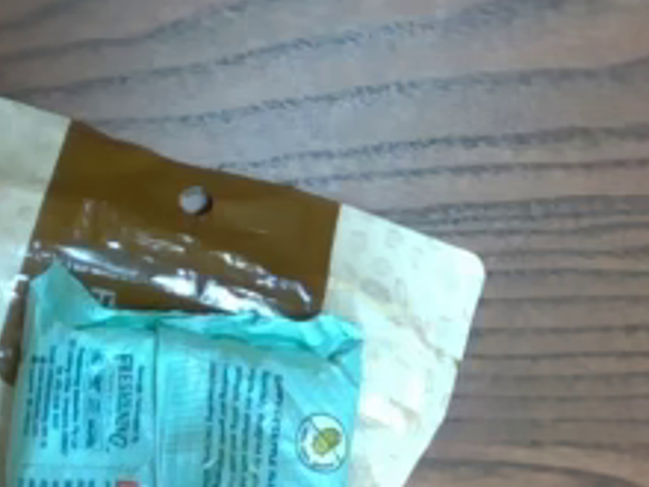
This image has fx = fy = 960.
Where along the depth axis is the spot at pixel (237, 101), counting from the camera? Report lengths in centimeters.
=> ~23.8cm.
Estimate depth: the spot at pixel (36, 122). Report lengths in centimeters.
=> ~22.3cm.
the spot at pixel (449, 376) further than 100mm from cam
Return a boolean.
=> True
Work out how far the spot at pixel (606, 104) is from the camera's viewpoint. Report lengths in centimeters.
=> ~26.2cm.
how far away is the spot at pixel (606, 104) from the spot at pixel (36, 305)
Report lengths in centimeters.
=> ~15.6cm.
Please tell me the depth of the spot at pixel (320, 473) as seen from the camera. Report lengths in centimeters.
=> ~20.4cm.
